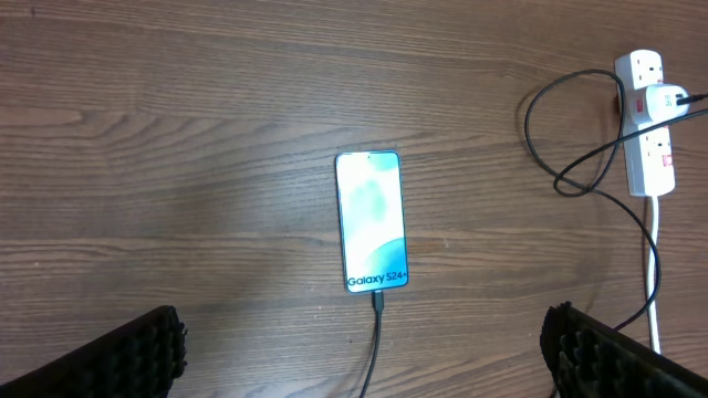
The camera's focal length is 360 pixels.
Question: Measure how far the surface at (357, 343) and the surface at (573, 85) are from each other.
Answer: My estimate is 454 mm.

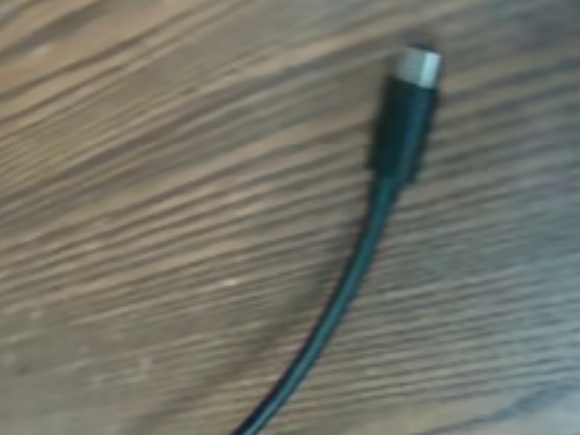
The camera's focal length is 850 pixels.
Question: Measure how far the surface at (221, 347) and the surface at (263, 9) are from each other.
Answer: My estimate is 92 mm.

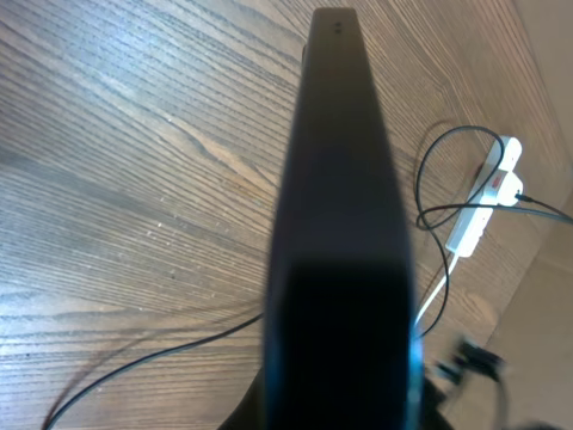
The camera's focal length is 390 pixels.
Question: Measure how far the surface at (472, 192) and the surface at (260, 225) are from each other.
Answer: My estimate is 398 mm.

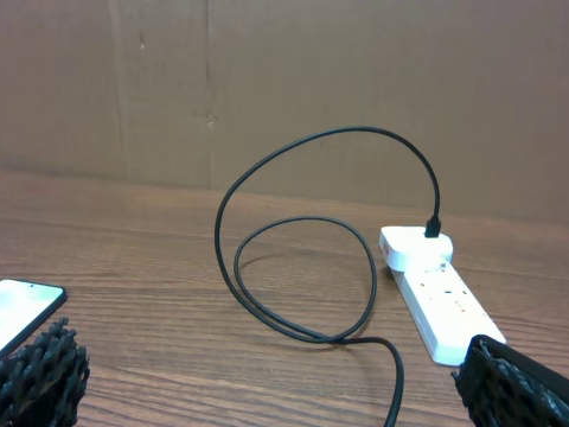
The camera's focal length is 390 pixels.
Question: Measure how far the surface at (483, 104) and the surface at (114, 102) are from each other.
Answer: My estimate is 553 mm.

